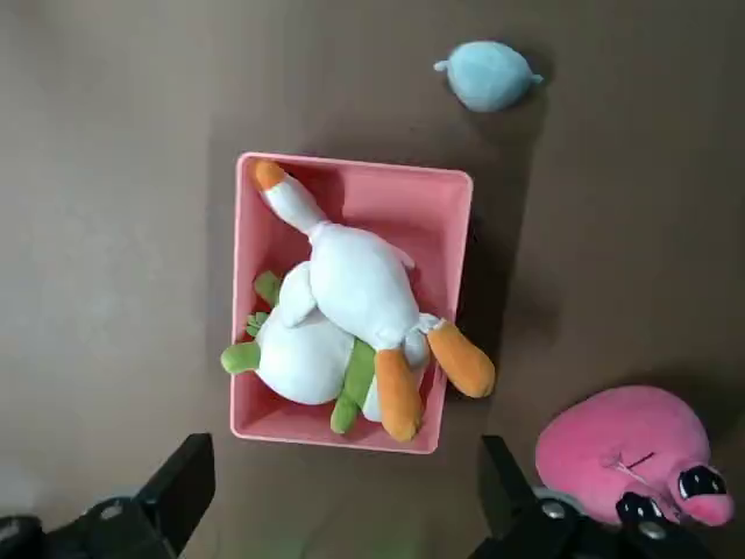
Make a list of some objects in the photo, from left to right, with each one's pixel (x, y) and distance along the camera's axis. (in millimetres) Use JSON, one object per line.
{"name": "white green plush toy", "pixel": [313, 361], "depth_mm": 492}
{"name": "white orange plush duck", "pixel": [357, 280], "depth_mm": 466}
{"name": "pink plastic bin", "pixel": [424, 212], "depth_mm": 564}
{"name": "light blue plush toy", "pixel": [485, 76], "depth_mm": 478}
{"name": "pink plush toy", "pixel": [637, 453], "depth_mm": 499}

